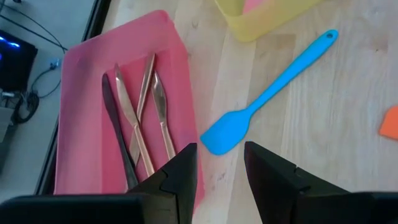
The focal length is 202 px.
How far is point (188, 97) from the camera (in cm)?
27.6
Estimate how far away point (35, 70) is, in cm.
192.9
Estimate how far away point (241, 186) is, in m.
0.238
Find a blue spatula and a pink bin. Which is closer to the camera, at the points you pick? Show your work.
Blue spatula: pixel (261, 102), depth ≈ 24.6 cm
Pink bin: pixel (87, 93), depth ≈ 33.8 cm
Compare the depths: 24.6 < 33.8
Answer: blue spatula
